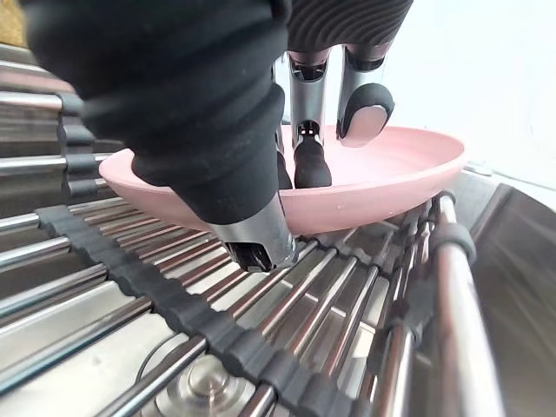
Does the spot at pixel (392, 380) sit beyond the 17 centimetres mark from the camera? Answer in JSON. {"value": false}
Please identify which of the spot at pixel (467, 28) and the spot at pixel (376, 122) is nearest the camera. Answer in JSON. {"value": "spot at pixel (376, 122)"}
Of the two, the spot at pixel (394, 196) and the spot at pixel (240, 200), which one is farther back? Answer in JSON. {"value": "spot at pixel (394, 196)"}
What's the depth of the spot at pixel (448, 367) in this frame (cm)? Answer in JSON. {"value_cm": 6.1}
